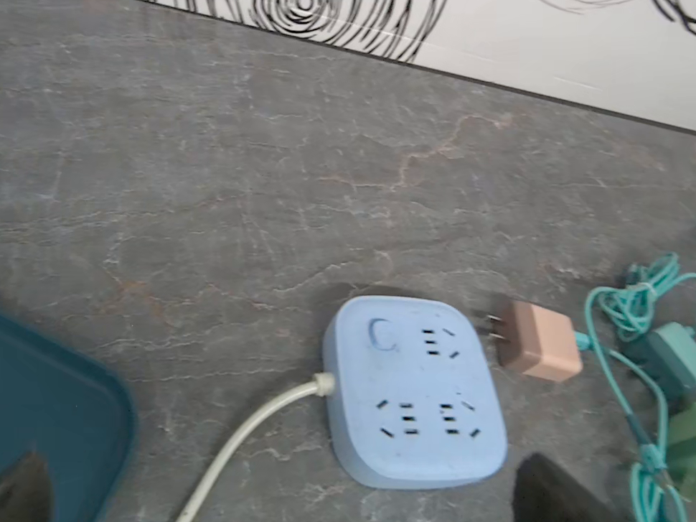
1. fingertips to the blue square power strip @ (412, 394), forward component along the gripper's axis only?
13.2 centimetres
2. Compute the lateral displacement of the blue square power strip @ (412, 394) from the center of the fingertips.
Right: 7.2 centimetres
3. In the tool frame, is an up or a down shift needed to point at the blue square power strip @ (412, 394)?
Down
